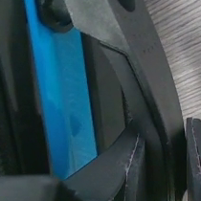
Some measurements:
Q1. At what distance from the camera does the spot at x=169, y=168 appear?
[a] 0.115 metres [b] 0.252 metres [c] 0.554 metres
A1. [a]

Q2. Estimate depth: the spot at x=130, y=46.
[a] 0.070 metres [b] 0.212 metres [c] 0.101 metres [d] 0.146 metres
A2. [c]

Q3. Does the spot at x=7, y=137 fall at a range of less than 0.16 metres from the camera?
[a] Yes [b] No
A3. [a]

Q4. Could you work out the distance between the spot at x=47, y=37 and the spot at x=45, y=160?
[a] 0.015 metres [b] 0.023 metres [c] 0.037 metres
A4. [c]

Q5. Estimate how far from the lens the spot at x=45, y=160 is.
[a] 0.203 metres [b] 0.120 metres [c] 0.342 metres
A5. [b]

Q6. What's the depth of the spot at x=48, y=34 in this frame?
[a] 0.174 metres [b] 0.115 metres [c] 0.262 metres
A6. [b]

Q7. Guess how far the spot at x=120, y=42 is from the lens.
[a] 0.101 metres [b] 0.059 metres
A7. [a]

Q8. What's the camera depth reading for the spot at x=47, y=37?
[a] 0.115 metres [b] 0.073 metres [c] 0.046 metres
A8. [a]

